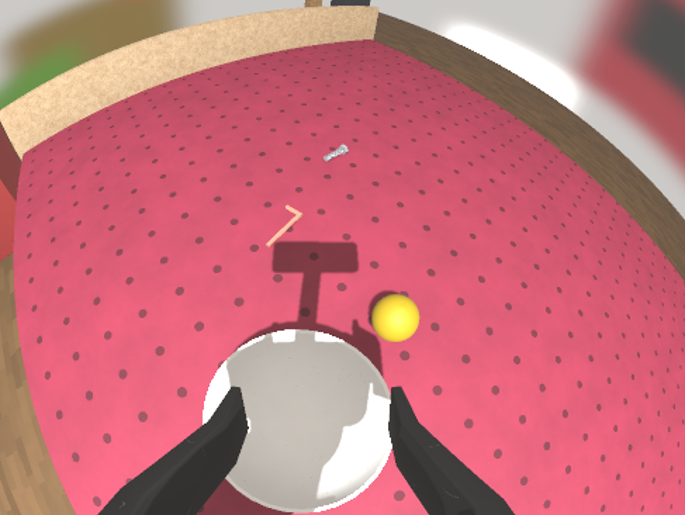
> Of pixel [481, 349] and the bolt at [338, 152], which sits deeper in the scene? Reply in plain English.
I'd go with the bolt at [338, 152].
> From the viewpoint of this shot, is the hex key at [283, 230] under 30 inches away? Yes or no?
Yes
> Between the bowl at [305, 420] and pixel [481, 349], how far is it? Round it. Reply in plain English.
It comes to 7 inches.
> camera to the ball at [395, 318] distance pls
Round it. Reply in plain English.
I'd estimate 10 inches.
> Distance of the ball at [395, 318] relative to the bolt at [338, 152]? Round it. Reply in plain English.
I'd say 10 inches.
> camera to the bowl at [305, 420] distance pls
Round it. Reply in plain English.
The depth is 9 inches.
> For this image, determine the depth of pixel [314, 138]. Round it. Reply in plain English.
17 inches, roughly.
